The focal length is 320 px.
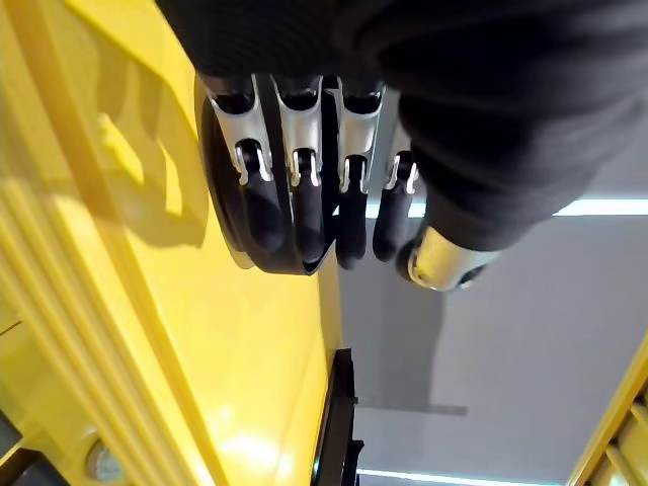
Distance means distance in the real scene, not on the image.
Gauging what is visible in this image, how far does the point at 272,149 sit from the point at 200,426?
5.97 inches

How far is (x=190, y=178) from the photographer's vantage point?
0.527 feet

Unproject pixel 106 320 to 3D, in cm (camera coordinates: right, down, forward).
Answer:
(-8.7, 2.3, 12.4)

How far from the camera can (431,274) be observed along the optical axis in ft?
0.324

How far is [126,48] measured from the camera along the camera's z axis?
4.75 inches

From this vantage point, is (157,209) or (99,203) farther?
(157,209)

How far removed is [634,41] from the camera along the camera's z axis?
0.118ft

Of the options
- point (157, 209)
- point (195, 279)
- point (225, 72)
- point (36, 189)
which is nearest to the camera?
point (225, 72)

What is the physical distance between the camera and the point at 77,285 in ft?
0.381

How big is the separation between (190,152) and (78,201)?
2.46 inches

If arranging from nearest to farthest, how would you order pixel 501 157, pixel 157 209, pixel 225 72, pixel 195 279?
pixel 501 157
pixel 225 72
pixel 157 209
pixel 195 279

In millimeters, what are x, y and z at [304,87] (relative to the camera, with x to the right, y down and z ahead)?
(-8, -51, 92)

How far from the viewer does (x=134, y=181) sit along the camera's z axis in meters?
0.127

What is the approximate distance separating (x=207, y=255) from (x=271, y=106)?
9.0 centimetres

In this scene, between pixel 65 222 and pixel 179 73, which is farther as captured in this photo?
pixel 179 73

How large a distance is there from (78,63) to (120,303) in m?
0.085

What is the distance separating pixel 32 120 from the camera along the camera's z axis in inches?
3.86

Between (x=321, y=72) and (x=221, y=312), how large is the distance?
6.36 inches

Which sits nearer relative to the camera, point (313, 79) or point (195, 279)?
point (313, 79)

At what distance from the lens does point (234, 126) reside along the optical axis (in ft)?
0.354

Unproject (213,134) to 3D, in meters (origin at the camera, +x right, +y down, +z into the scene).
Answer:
(-0.058, -0.063, 0.157)

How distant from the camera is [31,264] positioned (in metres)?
0.111

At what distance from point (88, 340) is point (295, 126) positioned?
0.379 feet
